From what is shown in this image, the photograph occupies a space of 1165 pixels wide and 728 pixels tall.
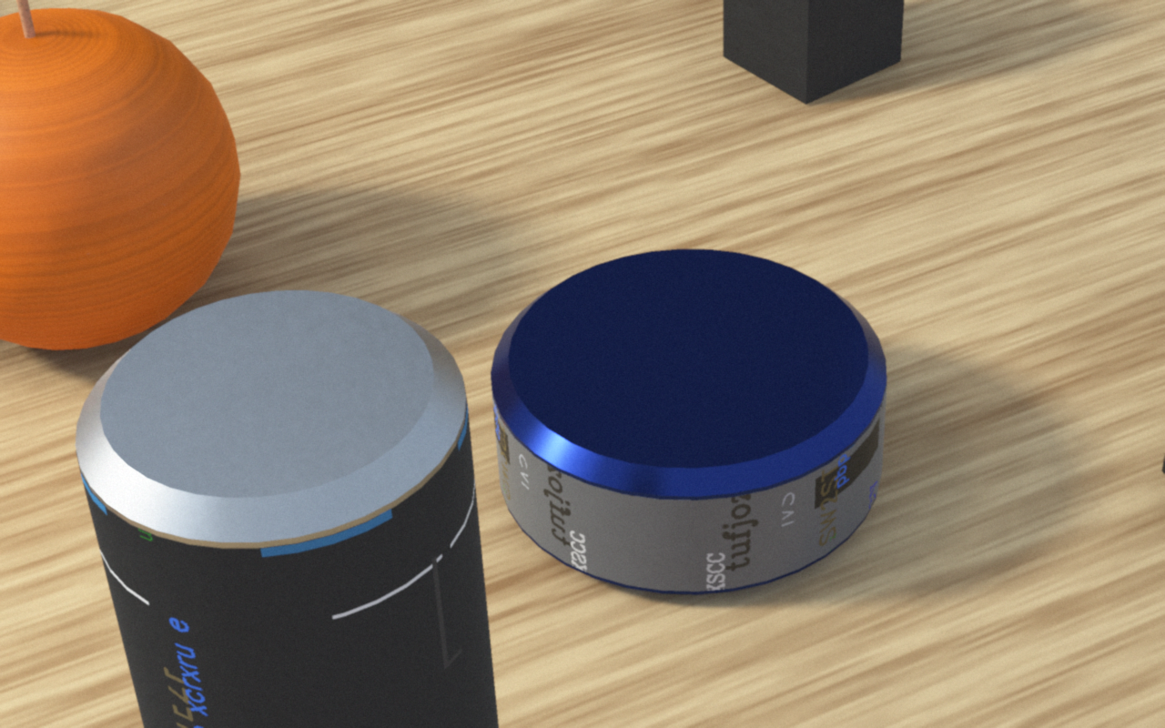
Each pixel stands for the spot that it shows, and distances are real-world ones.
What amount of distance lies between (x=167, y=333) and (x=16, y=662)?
0.538 feet

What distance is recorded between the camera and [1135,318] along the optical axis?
19.99 inches

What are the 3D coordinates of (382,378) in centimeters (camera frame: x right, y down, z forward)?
(-2.7, 0.2, 28.3)

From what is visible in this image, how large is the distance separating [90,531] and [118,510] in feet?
0.655

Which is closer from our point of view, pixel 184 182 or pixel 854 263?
pixel 184 182

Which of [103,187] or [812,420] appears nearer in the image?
[812,420]

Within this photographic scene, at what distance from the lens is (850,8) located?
584 mm

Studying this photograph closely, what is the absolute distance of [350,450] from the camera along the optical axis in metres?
0.271

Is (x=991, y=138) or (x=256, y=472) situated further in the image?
(x=991, y=138)

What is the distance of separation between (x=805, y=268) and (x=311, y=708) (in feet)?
0.897

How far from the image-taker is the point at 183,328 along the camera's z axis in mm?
294

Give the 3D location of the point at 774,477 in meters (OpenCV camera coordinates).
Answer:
(0.039, 0.023, 0.419)

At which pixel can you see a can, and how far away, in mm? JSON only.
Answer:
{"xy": [689, 420], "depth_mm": 429}

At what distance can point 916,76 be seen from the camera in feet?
1.978

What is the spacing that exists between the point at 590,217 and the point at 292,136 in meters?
0.096

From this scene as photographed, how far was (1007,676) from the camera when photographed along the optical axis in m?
0.416

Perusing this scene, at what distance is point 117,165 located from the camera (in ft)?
1.540

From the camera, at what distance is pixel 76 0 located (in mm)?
662
